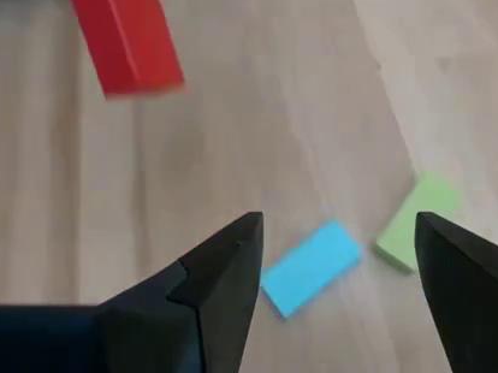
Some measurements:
1. If the photo were rotated 180 degrees, which side of the green block at (434, 197) would the red block at (119, 10) be on, right or left?
[A] right [B] left
[A] right
2. From the camera's spot, on which side of the green block at (434, 197) should I tell someone to look for the red block at (119, 10), right or left?
[A] right [B] left
[B] left
3. If a point cloud filter discards everything beyond a cutoff distance, which of the green block at (434, 197) or the red block at (119, 10) could survive while the other is cut?
[A] the red block [B] the green block
[A] the red block
4. If the camera were focused on the blue block at (325, 256), would switching to the red block at (119, 10) mean focusing farther away?
[A] no [B] yes
[A] no
5. Suppose the image is rotated 180 degrees. Which of the blue block at (325, 256) or the green block at (434, 197) would end up nearer the top edge?
[A] the blue block [B] the green block
[A] the blue block
